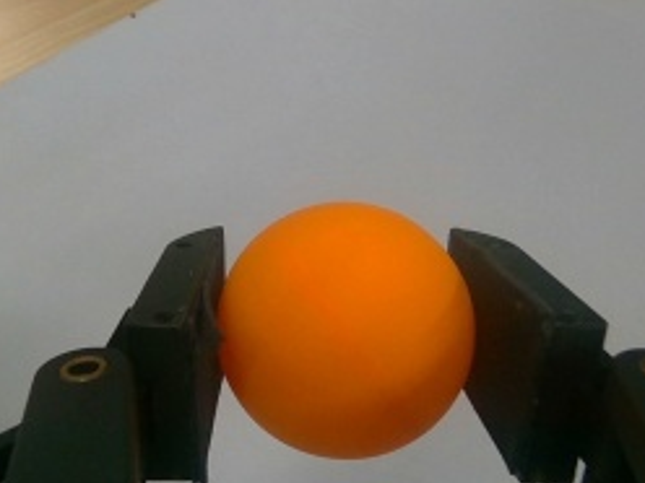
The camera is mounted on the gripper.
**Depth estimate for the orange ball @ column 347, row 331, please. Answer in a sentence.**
Looking through the camera, the orange ball @ column 347, row 331 is about 8.2cm away.

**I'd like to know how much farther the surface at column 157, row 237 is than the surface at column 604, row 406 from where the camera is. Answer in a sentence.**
Along the optical axis, the surface at column 157, row 237 is offset behind the surface at column 604, row 406 by 18.2cm.

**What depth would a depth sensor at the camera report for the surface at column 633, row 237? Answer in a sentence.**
In camera coordinates, the surface at column 633, row 237 has a depth of 31.0cm.

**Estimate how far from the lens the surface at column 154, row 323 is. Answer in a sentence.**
The distance from the camera to the surface at column 154, row 323 is 7.5cm.

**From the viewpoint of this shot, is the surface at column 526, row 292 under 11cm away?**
Yes.

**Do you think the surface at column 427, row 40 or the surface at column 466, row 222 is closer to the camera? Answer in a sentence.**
Of the surface at column 427, row 40 and the surface at column 466, row 222, the lower depth value goes to the surface at column 466, row 222.

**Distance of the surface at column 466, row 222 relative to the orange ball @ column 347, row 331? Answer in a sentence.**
The distance of the orange ball @ column 347, row 331 from the surface at column 466, row 222 is about 22.4cm.

